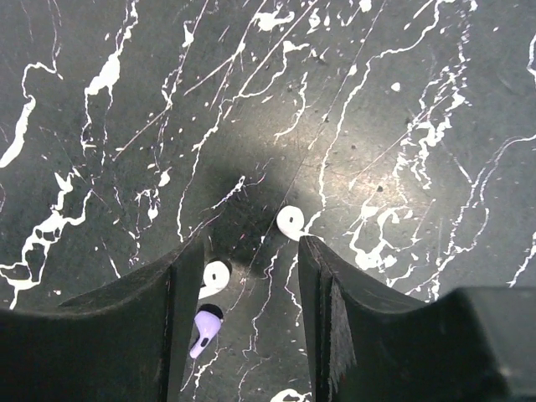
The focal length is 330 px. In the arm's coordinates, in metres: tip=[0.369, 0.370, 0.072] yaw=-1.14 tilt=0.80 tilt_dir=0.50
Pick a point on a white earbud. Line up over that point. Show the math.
White earbud: pixel (216, 275)
Spot straight below the gripper: (259, 224)
Error right in the image ≈ -0.025 m
Error up in the image ≈ -0.029 m
Image right, in the arm's axes = (cos(yaw), sin(yaw)) = (cos(-1.14), sin(-1.14)) = (0.418, -0.909)
Image up, in the arm's axes = (-sin(yaw), cos(yaw)) = (0.909, 0.418)
Move = error right × image right + error up × image up = -0.025 × (0.418, -0.909) + (-0.029) × (0.909, 0.418) = (-0.037, 0.011) m
Goal = tip + move = (0.369, 0.370) + (-0.037, 0.011) = (0.332, 0.381) m
Distance to move = √((-0.037)² + 0.011²) = 0.039 m
Lined up before the move (within 0.02 m)? 0.039 ≥ 0.02, so no
